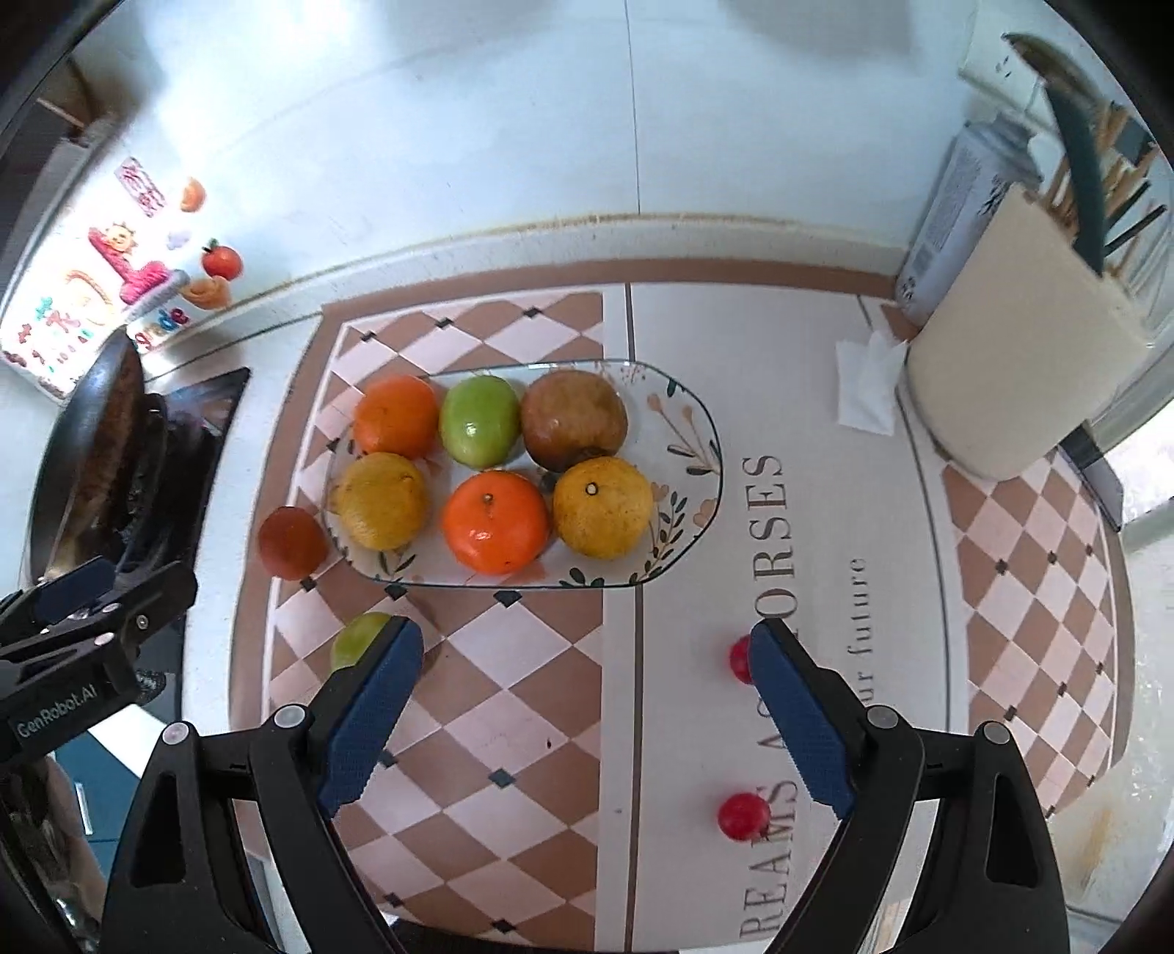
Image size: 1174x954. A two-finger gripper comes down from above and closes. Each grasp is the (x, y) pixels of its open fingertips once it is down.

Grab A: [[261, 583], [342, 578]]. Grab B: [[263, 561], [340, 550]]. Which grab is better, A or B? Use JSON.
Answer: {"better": "B", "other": "slips"}

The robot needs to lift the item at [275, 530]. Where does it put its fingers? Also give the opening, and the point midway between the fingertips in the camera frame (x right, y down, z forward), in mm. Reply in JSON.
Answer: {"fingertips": [[284, 594], [317, 503]], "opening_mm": 75, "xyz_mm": [-215, 38, 293]}

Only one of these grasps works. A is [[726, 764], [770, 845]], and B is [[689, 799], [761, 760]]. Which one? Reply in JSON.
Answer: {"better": "A", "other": "misses"}

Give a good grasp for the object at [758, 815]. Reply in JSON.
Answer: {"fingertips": [[704, 835], [775, 786]]}

